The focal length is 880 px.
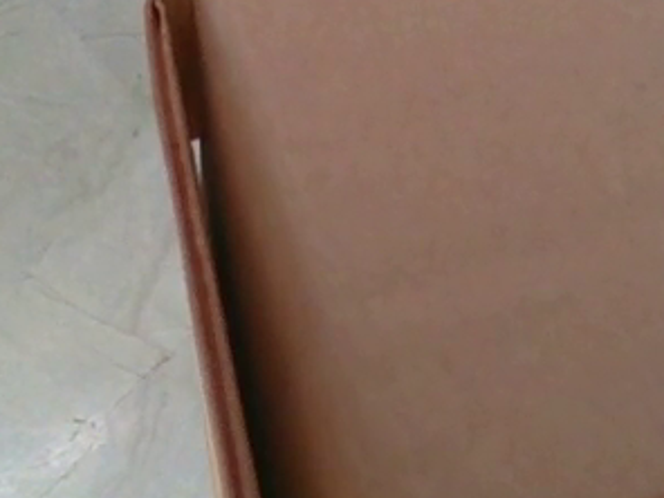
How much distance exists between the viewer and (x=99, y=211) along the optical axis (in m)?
0.25

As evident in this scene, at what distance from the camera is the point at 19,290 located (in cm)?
23.6

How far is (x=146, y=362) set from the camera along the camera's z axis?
272 mm

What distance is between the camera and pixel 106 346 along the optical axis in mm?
260

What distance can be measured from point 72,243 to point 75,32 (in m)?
0.06

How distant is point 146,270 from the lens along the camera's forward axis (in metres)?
0.27

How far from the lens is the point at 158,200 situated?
267 mm

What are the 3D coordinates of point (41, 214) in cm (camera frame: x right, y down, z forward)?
(-8.0, -1.0, 23.8)

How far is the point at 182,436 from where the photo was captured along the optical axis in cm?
28.7

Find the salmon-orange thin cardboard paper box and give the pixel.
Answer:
[597,209]

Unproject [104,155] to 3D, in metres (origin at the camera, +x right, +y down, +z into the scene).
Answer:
(-0.066, -0.027, 0.251)

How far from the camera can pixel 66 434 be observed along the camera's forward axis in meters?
0.25
